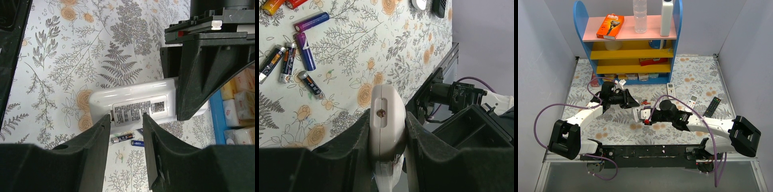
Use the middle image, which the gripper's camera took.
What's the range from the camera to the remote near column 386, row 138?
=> around 4.0 inches
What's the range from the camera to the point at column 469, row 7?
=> around 25.3 inches
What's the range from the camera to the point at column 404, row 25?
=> around 15.7 inches
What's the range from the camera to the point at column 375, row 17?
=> around 12.4 inches
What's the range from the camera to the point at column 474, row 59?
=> around 29.3 inches
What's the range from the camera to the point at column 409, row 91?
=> around 18.7 inches
